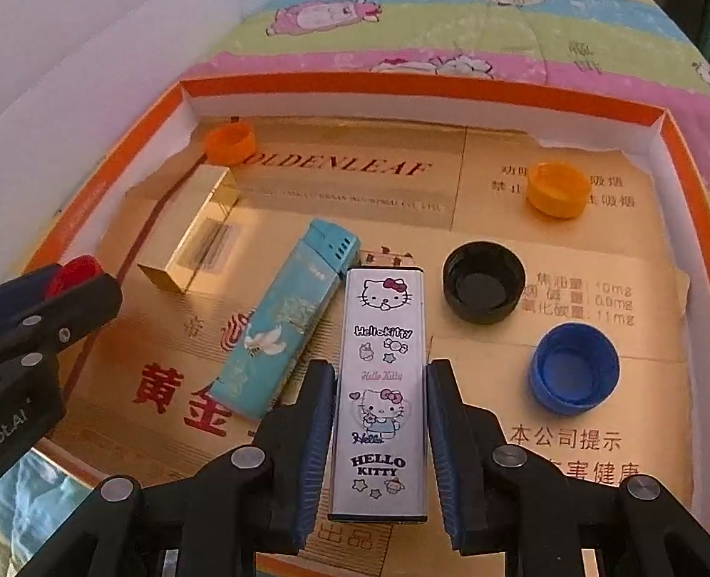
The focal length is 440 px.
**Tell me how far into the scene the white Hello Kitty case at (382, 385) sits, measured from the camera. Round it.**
12 cm

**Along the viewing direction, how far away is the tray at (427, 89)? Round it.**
22 cm

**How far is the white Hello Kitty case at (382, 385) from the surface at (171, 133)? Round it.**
22 cm

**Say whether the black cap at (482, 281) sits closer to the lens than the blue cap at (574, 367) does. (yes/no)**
no

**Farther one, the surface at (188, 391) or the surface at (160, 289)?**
the surface at (160, 289)

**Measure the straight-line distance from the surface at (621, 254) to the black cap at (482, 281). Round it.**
7 cm

